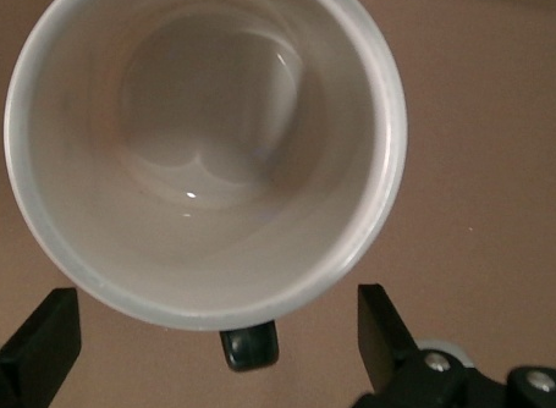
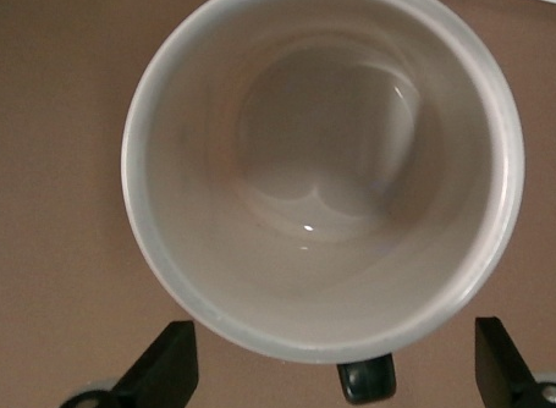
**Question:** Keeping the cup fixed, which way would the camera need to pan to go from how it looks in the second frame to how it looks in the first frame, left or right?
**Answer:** Right

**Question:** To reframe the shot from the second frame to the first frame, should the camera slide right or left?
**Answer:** Right

